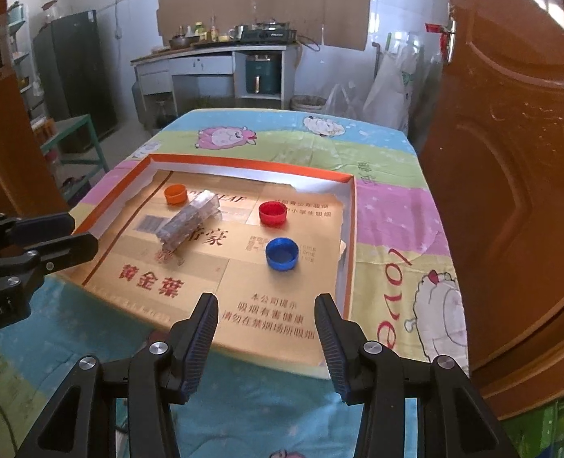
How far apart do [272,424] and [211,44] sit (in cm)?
182.5

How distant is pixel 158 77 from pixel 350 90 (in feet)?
4.52

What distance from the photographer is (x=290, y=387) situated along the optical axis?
159 millimetres

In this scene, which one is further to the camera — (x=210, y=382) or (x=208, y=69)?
(x=208, y=69)

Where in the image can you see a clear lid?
[187,225]

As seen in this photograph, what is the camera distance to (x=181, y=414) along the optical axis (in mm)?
138

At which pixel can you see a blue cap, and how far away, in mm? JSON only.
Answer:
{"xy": [281, 254], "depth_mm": 236}

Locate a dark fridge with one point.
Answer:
(68, 76)

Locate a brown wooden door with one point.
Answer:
(518, 158)

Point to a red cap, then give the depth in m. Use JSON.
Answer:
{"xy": [273, 213], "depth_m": 0.279}

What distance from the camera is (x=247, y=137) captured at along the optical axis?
0.44 m

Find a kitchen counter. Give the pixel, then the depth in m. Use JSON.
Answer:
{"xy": [212, 64], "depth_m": 1.363}

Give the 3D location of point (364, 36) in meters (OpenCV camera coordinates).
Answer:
(0.651, -1.461, 1.420)

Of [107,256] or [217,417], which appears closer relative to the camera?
[217,417]

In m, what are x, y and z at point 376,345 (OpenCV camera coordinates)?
(0.033, 0.040, 0.076)

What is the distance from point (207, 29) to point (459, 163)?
210.1 centimetres

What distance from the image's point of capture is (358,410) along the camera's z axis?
14.6 centimetres

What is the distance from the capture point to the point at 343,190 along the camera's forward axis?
302mm

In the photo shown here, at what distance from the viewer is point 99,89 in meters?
1.82

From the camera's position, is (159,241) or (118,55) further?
(118,55)

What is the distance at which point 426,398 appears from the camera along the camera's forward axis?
2.30 inches

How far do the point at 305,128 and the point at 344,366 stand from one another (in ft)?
1.55

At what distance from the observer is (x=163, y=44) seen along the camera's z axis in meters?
1.68
